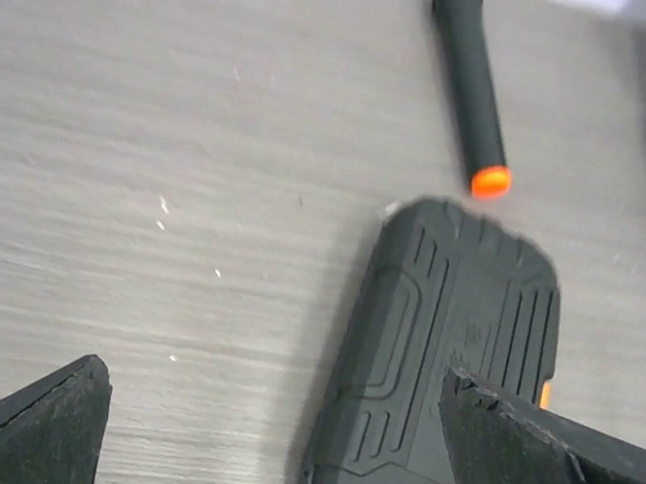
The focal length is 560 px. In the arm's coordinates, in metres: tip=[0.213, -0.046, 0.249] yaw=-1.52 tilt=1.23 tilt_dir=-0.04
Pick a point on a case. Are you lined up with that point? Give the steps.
Case: pixel (457, 301)
Spot straight below the gripper: (187, 457)
Gap right in the picture ≈ 0.172 m
Gap up in the picture ≈ 0.102 m
Picture right, in the arm's axes = (cos(yaw), sin(yaw)) = (cos(-1.52), sin(-1.52)) = (0.051, -0.999)
Picture up, in the arm's axes = (-sin(yaw), cos(yaw)) = (0.999, 0.051)
Move = gap right * picture right + gap up * picture up = 0.172 * (0.051, -0.999) + 0.102 * (0.999, 0.051) = (0.111, -0.167) m
Goal = tip + move = (0.213, -0.046) + (0.111, -0.167) = (0.324, -0.213) m
Distance to move = sqrt(0.111^2 + (-0.167)^2) = 0.201 m
Lined up (within 0.02 m)? 0.201 >= 0.02, so no
